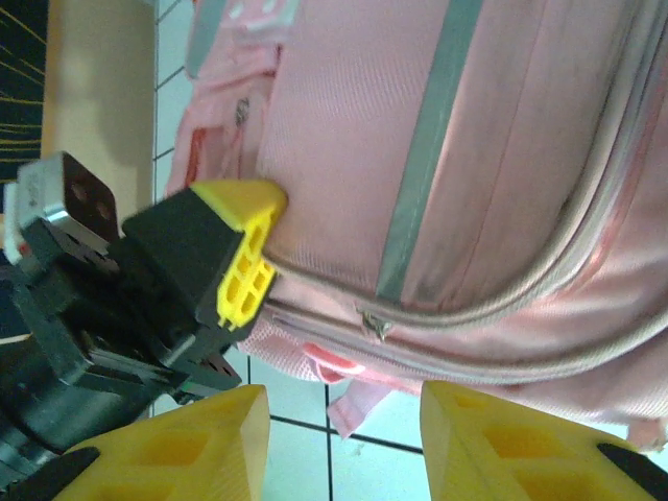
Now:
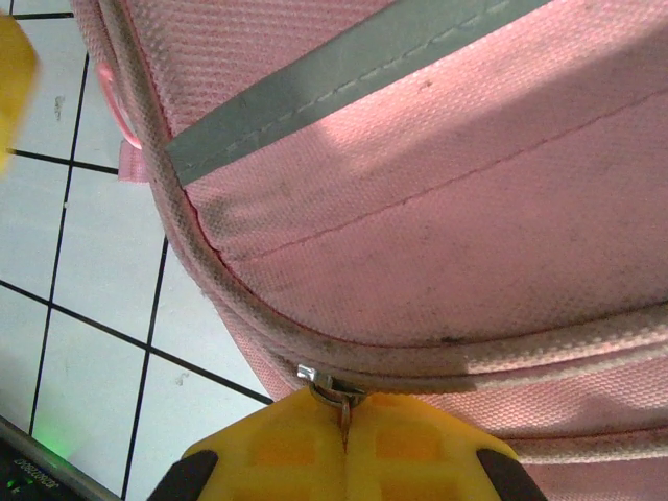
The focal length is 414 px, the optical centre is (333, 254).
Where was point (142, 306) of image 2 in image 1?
[317, 398]
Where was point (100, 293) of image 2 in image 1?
[285, 395]
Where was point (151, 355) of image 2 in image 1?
[332, 435]
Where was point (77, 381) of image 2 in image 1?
[280, 469]
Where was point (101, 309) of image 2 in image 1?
[288, 407]
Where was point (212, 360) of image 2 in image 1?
[379, 429]
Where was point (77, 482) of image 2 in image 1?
out of view
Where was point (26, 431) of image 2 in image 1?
out of view
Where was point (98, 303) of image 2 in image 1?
[284, 403]
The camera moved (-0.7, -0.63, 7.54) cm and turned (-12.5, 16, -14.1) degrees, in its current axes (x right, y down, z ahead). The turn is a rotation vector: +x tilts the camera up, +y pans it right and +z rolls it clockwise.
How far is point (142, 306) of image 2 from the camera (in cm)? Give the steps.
Match in image 1: (317, 398)
Lens distortion: small
With the camera's turn undone = (317, 398) rotated by (12.5, -16, 14.1) degrees = (177, 286)
Shift in x = 177 - 142 = 35 px
Pixels from centre = 177 - 333 = -156 px
Depth = (focal length × move right - pixels from centre × move ahead) / shift = (414 × (-0.7) - (-156) × 7.54) / 35 = (-289.8 - (-1176.24)) / 35 = 886.44 / 35 = 25.3 cm
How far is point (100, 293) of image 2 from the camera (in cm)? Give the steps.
Match in image 1: (285, 395)
Lens distortion: small
With the camera's turn undone = (285, 395) rotated by (12.5, -16, 14.1) degrees = (142, 277)
Shift in x = 142 - 100 = 42 px
Pixels from centre = 142 - 333 = -191 px
Depth = (focal length × move right - pixels from centre × move ahead) / shift = (414 × (-0.7) - (-191) × 7.54) / 42 = (-289.8 - (-1440.14)) / 42 = 1150.34 / 42 = 27.4 cm
